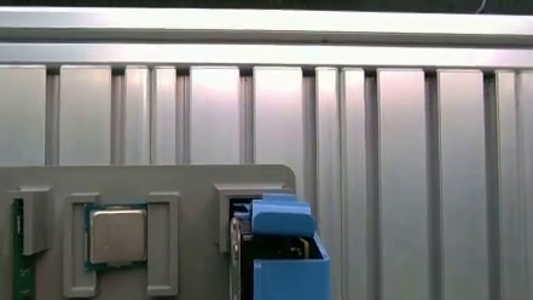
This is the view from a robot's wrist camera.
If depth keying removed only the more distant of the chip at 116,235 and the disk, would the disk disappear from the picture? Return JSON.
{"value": "no"}

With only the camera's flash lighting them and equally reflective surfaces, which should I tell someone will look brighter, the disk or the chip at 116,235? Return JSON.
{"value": "the disk"}

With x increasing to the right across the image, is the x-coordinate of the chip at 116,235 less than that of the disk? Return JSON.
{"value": "yes"}

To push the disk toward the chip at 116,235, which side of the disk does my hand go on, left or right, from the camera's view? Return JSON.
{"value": "right"}

